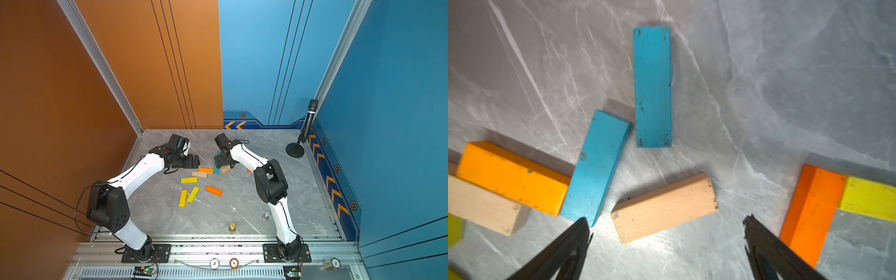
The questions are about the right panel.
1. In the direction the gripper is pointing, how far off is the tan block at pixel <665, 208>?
3.4 centimeters
